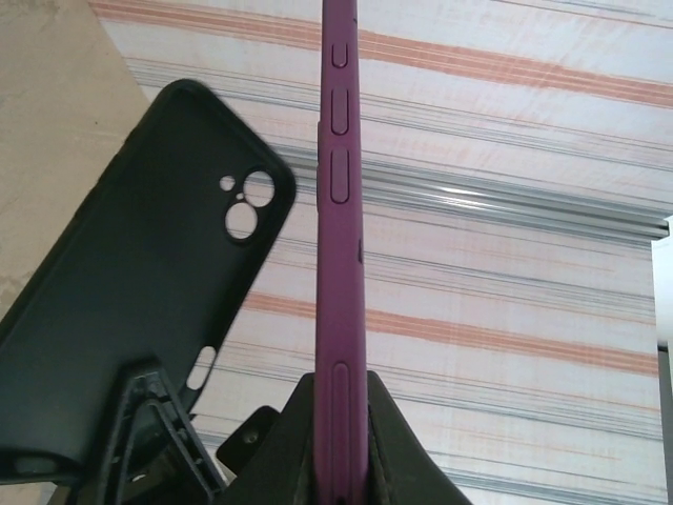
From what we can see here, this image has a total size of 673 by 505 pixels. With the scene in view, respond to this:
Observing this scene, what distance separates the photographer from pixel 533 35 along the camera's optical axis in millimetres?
435

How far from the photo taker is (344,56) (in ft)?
0.281

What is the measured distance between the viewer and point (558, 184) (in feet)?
2.309

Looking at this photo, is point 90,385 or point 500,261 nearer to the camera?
point 90,385

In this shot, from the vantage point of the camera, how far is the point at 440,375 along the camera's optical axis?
69.0cm

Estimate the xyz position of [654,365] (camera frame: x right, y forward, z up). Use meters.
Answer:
(0.565, 0.711, -0.203)

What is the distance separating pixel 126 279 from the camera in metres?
0.144

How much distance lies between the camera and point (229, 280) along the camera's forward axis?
0.587 ft

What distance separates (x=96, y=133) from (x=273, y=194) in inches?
18.73

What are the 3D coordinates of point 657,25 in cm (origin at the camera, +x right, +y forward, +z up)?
(32.3, 40.4, 22.2)

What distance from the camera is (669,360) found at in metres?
0.740

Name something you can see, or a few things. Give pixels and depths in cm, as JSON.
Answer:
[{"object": "purple slab phone", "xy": [342, 264], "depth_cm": 7.2}]

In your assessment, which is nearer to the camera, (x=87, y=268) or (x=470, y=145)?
(x=87, y=268)

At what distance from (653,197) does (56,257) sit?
0.860 m

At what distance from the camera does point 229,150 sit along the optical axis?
0.549 feet

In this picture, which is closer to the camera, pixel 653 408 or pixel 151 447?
pixel 151 447

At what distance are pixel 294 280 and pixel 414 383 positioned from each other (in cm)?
26.7

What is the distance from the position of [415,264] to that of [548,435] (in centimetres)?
35.5
